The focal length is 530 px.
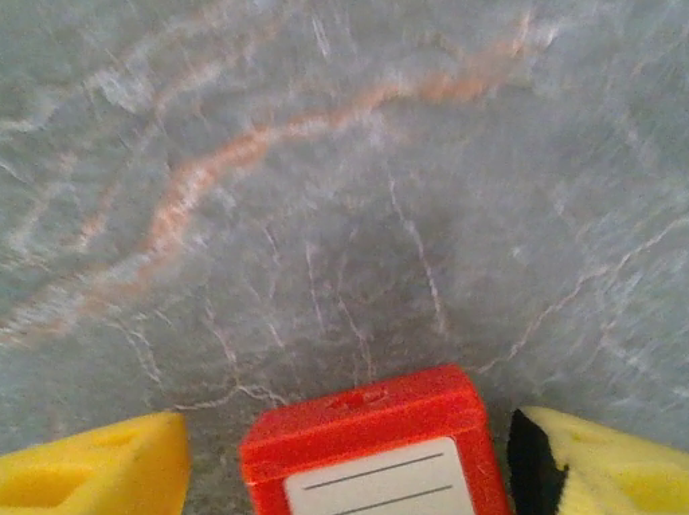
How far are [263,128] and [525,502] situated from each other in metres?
0.080

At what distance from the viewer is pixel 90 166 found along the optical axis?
0.104 m

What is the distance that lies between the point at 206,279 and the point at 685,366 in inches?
3.58

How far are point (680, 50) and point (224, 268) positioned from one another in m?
0.095

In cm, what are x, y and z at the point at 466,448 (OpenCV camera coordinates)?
(1.8, 2.8, 7.9)

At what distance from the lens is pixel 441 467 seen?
0.259 feet

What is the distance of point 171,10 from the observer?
0.103 meters

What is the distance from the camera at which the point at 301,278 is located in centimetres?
10.1

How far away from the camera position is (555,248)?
9.9 centimetres

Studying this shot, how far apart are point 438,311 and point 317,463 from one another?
36 millimetres

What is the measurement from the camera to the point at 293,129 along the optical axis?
4.01 inches

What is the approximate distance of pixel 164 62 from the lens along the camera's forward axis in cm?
10.3

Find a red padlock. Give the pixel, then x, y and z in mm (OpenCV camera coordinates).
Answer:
[371, 456], at (4, 30, 80)

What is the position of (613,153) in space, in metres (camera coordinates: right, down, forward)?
(0.050, -0.019, 0.098)

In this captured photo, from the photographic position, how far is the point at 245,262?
102 mm
